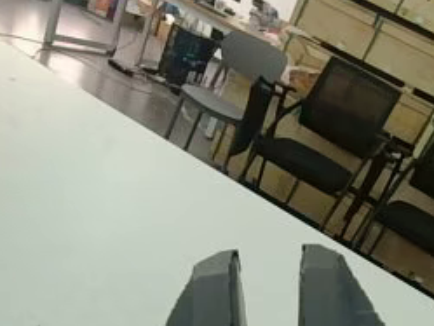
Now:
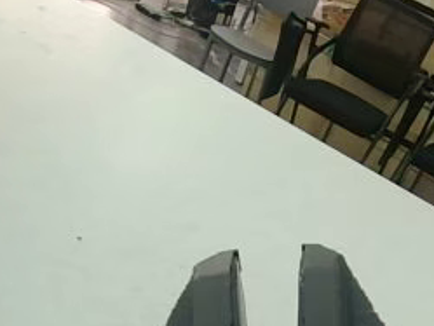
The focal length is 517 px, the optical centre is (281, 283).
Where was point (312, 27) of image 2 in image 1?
[280, 89]
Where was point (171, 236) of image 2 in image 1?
[132, 319]
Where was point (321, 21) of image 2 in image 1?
[288, 84]
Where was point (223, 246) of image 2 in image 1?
out of view
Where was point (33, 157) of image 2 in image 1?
out of view
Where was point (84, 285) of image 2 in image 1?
out of view
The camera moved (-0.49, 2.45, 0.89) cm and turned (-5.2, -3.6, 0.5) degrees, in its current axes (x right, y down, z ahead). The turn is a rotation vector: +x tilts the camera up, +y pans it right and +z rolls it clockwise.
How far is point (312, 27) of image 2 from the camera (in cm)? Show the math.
Match in image 1: (280, 89)
Lens distortion: small
With the camera's turn undone = (280, 89) rotated by (5.2, 3.6, -0.5) degrees = (311, 33)
Disparity in y = 33 - 27 = 6 px, too small to triangulate
Depth by eye: about 257.5 cm
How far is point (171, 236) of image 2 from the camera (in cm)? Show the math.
Match in image 1: (132, 319)
Lens distortion: small
With the camera's turn undone = (132, 319) rotated by (5.2, 3.6, -0.5) degrees = (167, 273)
Disparity in y = 273 - 236 = 37 px
Pixels from centre = 273 - 283 = -10 px
Depth = (focal length * move down - pixels from centre * move ahead) / disparity = (517 * 2.45 - (-10) * 0.89) / 37 = (1266.65 - (-8.9)) / 37 = 1275.55 / 37 = 34.5 cm
